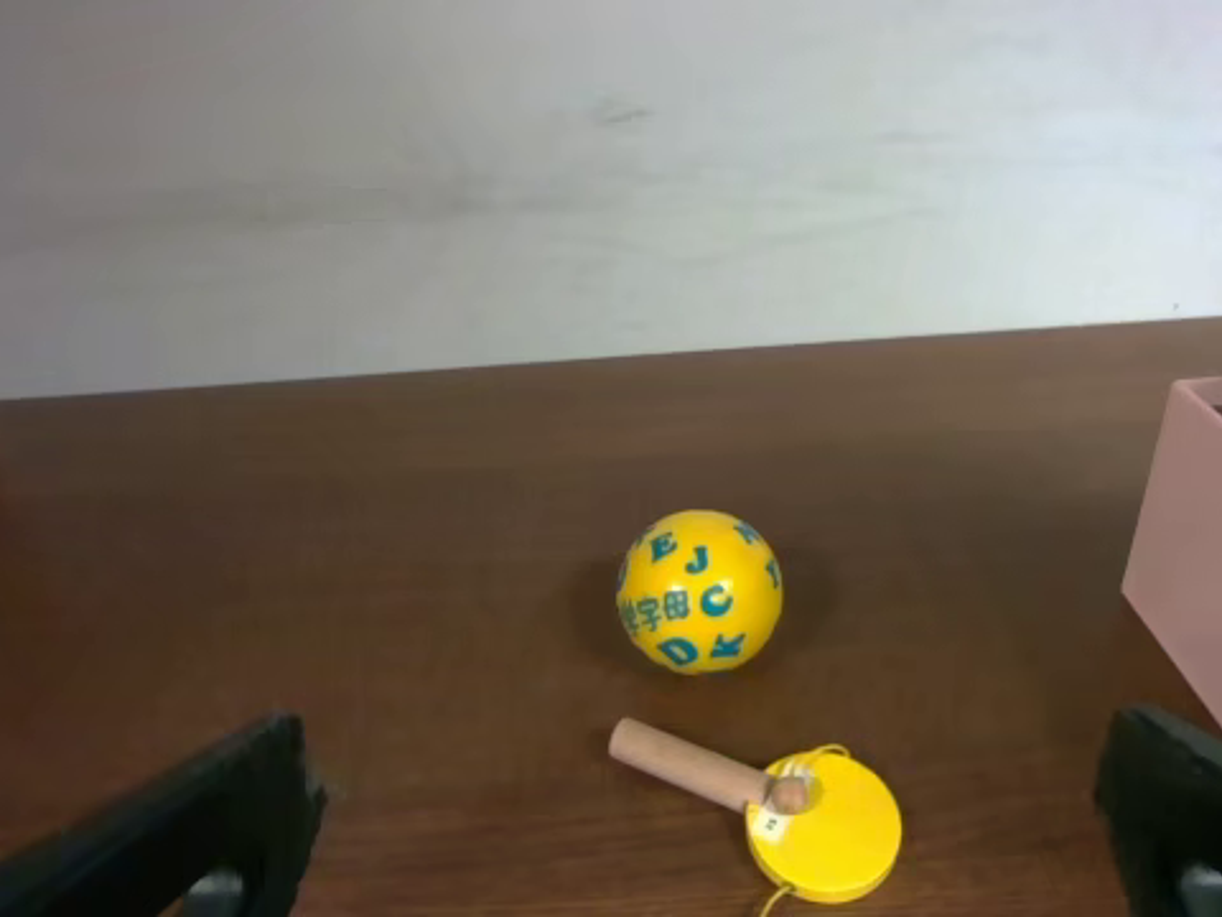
If a gradient fades the image to black at its top edge, which of the disc at (823, 849) or the yellow lettered ball at (698, 582) would be dimmed more? Answer in JSON. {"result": "the yellow lettered ball"}
Sorting detections by x descending, would the disc at (823, 849) come after or before an object sitting exactly at the image centre? Answer in JSON. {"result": "before"}
If the robot shifts sideways to the camera's left, does it go away from or toward the disc at (823, 849)? Answer in JSON. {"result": "away from"}
